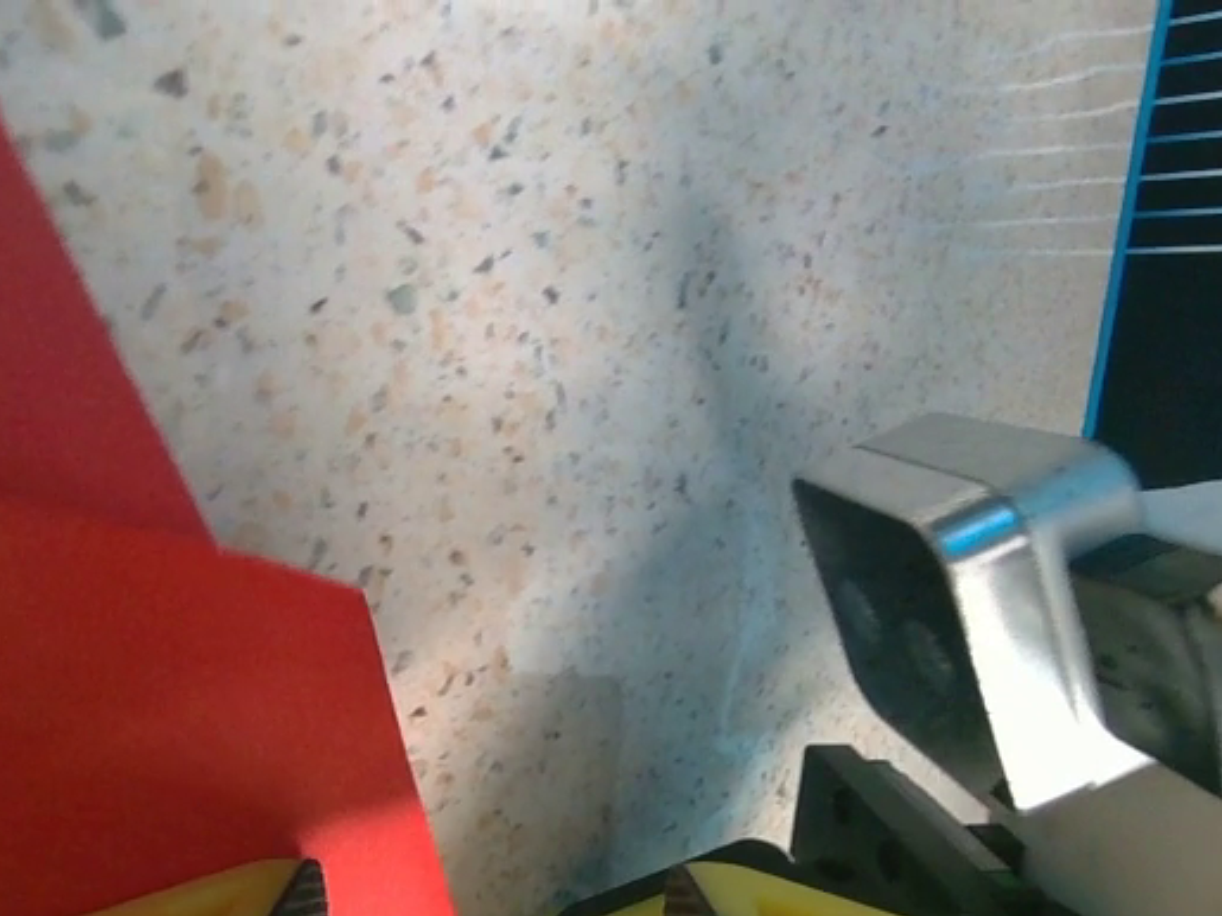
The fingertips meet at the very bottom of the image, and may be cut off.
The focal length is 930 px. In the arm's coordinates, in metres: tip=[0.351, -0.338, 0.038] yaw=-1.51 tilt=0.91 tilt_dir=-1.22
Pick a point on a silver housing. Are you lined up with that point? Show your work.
Silver housing: pixel (981, 606)
Going straight down, the gripper lands at: (352, 837)
Gap right in the image ≈ 0.044 m
Gap up in the image ≈ 0.028 m
Image right, in the arm's axes = (cos(yaw), sin(yaw)) = (cos(-1.51), sin(-1.51)) = (0.061, -0.998)
Image up, in the arm's axes = (-sin(yaw), cos(yaw)) = (0.998, 0.061)
Move = gap right × image right + gap up × image up = 0.044 × (0.061, -0.998) + 0.028 × (0.998, 0.061) = (0.031, -0.042) m
New position = tip + move = (0.351, -0.338) + (0.031, -0.042) = (0.382, -0.380) m
Distance to move = √(0.031² + (-0.042)²) = 0.052 m
Lined up (within 0.02 m)? 0.052 ≥ 0.02, so no
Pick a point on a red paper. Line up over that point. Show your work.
Red paper: pixel (10, 644)
Going straight down, the gripper lands at: (352, 837)
Gap right in the image ≈ -0.037 m
Gap up in the image ≈ 0.034 m
Image right, in the arm's axes = (cos(yaw), sin(yaw)) = (cos(-1.51), sin(-1.51)) = (0.061, -0.998)
Image up, in the arm's axes = (-sin(yaw), cos(yaw)) = (0.998, 0.061)
Move = gap right × image right + gap up × image up = -0.037 × (0.061, -0.998) + 0.034 × (0.998, 0.061) = (0.032, 0.039) m
New position = tip + move = (0.351, -0.338) + (0.032, 0.039) = (0.383, -0.299) m
Distance to move = √(0.032² + 0.039²) = 0.050 m
Already lined up (within 0.02 m)? 0.050 ≥ 0.02, so no
